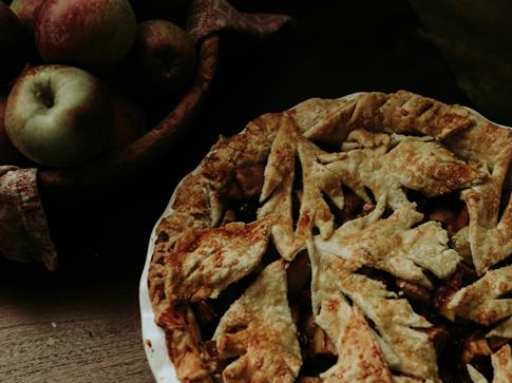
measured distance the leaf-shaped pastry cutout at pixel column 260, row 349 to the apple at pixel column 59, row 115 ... 201 millimetres.
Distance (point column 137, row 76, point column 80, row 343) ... 191 millimetres.
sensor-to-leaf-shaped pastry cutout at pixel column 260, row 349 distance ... 738 millimetres.
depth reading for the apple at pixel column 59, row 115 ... 789 millimetres.
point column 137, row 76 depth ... 866 millimetres.
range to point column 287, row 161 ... 823 millimetres.
